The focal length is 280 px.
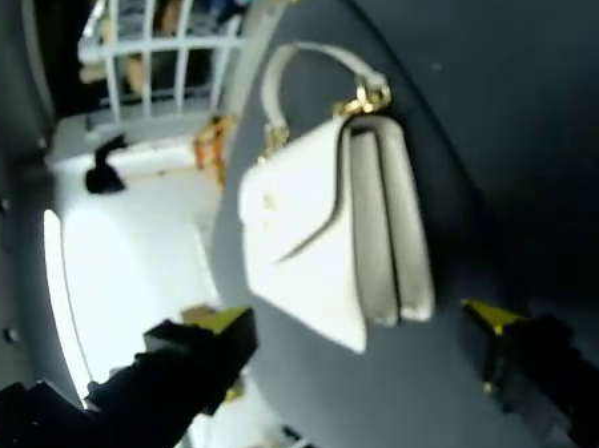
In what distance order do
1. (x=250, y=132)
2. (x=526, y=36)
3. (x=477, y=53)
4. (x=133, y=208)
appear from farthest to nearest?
1. (x=133, y=208)
2. (x=250, y=132)
3. (x=477, y=53)
4. (x=526, y=36)

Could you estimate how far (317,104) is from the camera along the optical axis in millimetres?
238

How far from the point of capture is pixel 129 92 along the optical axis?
3.057 meters

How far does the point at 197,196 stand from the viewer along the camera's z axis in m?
3.107

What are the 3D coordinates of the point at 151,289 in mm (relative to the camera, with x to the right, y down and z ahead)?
(-1515, 663, 2529)

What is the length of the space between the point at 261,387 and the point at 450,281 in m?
0.989

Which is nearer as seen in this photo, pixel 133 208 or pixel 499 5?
pixel 499 5

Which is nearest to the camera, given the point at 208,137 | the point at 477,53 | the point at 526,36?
the point at 526,36

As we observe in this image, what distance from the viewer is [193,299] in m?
2.657

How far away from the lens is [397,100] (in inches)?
6.22

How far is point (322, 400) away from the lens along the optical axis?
1.294ft

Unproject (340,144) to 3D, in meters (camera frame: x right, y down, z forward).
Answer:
(0.020, -0.040, 0.137)

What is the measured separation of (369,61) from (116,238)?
3.138 metres

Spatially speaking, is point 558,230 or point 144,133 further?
point 144,133

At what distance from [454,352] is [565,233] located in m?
0.110

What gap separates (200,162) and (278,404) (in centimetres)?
302.4

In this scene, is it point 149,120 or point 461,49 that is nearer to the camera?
point 461,49

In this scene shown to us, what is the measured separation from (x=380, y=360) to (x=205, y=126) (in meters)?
3.709

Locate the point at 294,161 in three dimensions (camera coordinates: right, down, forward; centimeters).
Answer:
(-0.3, -3.9, 17.6)

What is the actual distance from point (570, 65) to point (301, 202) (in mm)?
160

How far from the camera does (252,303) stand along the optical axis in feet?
2.072

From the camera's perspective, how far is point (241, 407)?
239.1 centimetres

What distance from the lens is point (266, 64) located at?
12.66 inches
